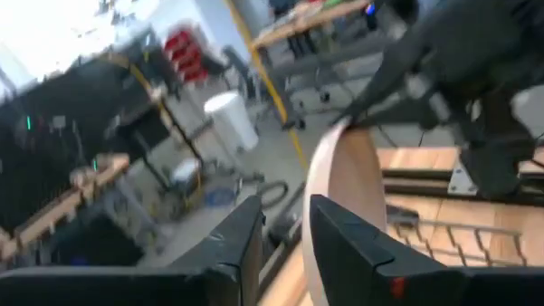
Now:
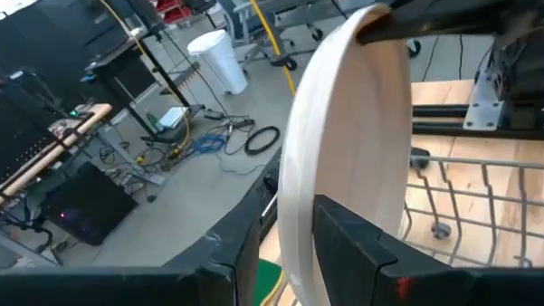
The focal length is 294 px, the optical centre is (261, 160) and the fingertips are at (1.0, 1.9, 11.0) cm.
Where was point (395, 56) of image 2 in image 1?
[368, 149]
